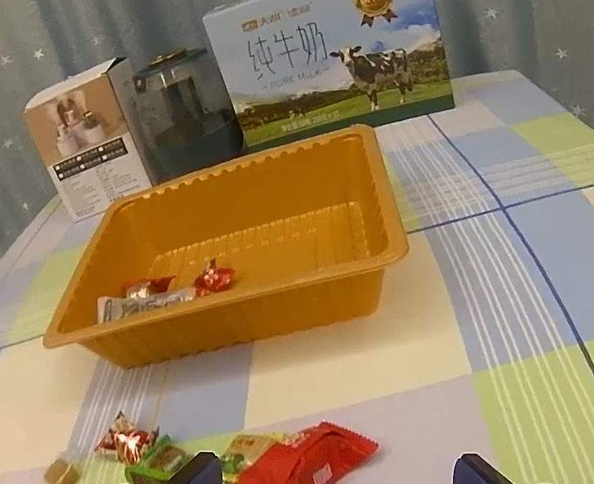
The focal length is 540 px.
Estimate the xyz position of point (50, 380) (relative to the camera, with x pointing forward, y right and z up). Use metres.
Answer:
(0.436, -0.224, -0.115)

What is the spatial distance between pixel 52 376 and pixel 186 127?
36.1 cm

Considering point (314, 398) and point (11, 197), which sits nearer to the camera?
point (314, 398)

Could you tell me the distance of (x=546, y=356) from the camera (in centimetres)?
29.7

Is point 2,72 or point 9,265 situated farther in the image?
point 2,72

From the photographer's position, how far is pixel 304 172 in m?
0.503

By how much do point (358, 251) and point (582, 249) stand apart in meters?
0.183

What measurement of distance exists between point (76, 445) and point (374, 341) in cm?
23.3

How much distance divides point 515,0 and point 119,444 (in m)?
0.839

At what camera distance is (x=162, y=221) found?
0.531 metres

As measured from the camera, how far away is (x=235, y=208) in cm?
52.1

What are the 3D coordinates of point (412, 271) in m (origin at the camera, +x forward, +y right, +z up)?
(0.409, 0.089, -0.022)

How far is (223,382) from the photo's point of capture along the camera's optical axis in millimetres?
367

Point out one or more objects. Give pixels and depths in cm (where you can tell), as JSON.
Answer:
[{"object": "red packet", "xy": [311, 464], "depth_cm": 25.7}, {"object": "orange plastic tray", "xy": [266, 327], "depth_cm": 38.0}, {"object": "dark green jar", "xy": [185, 114], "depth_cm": 66.9}, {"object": "clear-wrapped brown cube", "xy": [63, 474]}, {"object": "red-and-white candy", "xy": [127, 438], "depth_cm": 32.2}, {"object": "white product box", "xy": [88, 154], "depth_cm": 69.0}]

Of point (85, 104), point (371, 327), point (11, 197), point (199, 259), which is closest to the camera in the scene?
point (371, 327)

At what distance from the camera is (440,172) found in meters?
0.530

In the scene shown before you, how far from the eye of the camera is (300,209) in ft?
1.694

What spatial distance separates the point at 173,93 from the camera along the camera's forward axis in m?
0.655
